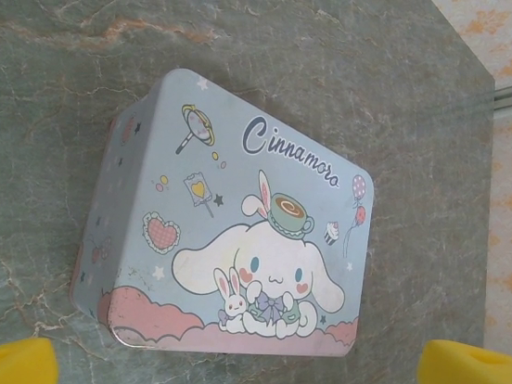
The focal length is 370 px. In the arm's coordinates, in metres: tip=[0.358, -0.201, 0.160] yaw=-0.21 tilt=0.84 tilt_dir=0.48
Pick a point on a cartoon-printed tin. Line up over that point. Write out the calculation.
Cartoon-printed tin: at (224, 241)
Spot straight below the gripper: (123, 313)
Error right in the image: about 0.052 m
Error up in the image: about 0.029 m
Image right, in the arm's axes = (cos(yaw), sin(yaw)) = (cos(-0.21), sin(-0.21)) = (0.978, -0.208)
Image up, in the arm's axes = (-sin(yaw), cos(yaw)) = (0.208, 0.978)
Move = error right * image right + error up * image up = 0.052 * (0.978, -0.208) + 0.029 * (0.208, 0.978) = (0.057, 0.018) m
Goal = tip + move = (0.358, -0.201) + (0.057, 0.018) = (0.415, -0.183) m
Distance to move = sqrt(0.057^2 + 0.018^2) = 0.060 m
Lined up already (within 0.02 m)? 0.060 >= 0.02, so no
